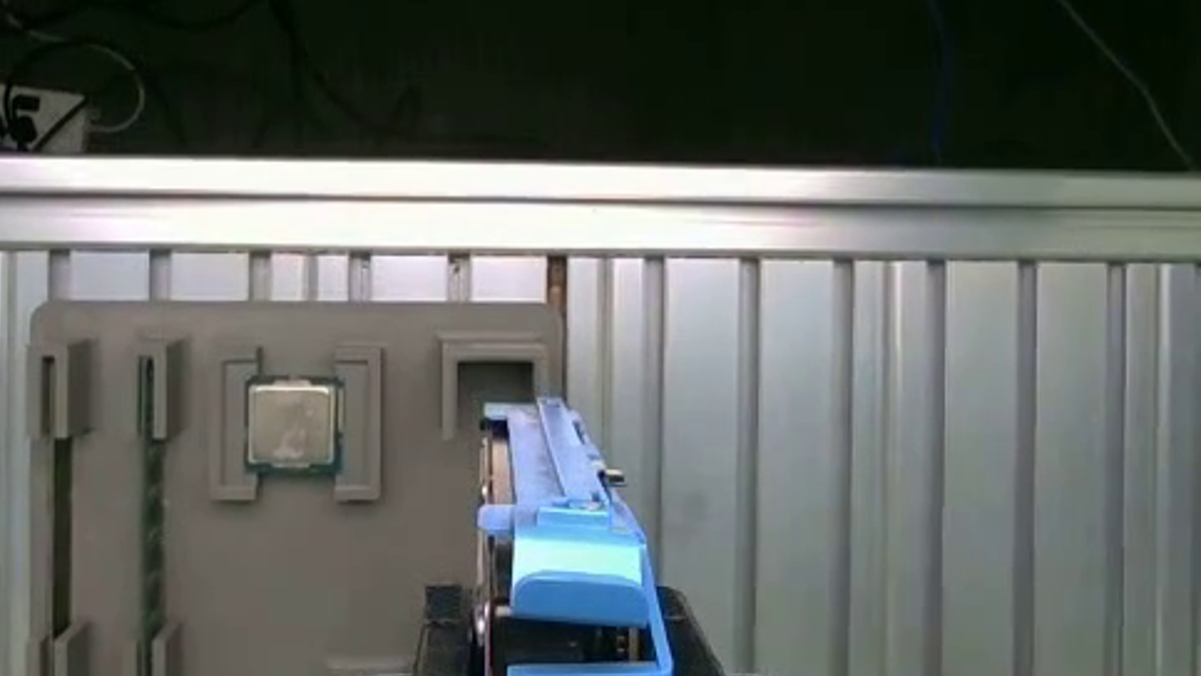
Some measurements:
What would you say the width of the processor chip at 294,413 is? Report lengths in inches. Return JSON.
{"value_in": 1.4}
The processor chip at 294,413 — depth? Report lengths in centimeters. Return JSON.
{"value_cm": 37.2}
